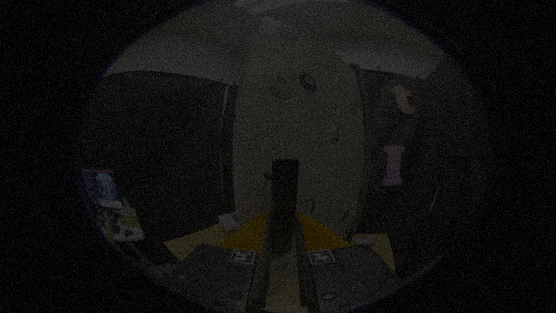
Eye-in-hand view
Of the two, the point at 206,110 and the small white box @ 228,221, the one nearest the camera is the small white box @ 228,221.
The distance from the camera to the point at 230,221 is 29.0 inches.
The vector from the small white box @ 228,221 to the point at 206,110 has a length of 42.4 inches.
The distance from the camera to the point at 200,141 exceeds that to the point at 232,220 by 12.1 inches.
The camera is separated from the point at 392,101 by 26.4 inches.
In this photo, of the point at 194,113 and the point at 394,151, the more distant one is the point at 194,113.
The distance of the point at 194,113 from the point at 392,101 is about 62.2 inches.
